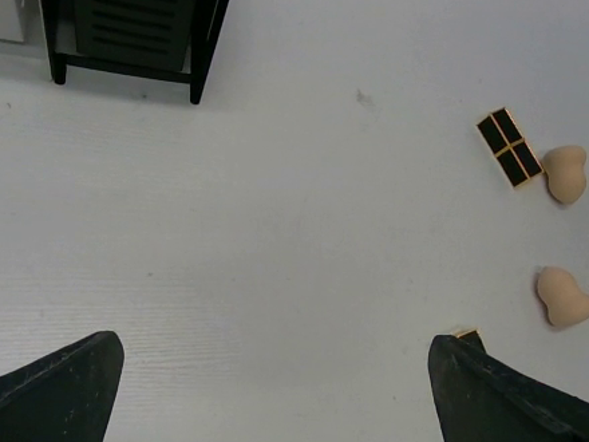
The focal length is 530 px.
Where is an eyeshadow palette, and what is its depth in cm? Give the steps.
Pixel: (501, 133)
Opposite edges: (490, 115), (528, 178)
Apparent size = √((528 - 490)² + (178 - 115)²) = 74 px
Actual size ≈ 6.9 cm
Depth = focal length × actual size / apparent size = 530 × 6.9 / 74 = 49.4 cm
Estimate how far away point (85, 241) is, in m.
0.365
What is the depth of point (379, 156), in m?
0.461
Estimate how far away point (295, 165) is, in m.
0.432
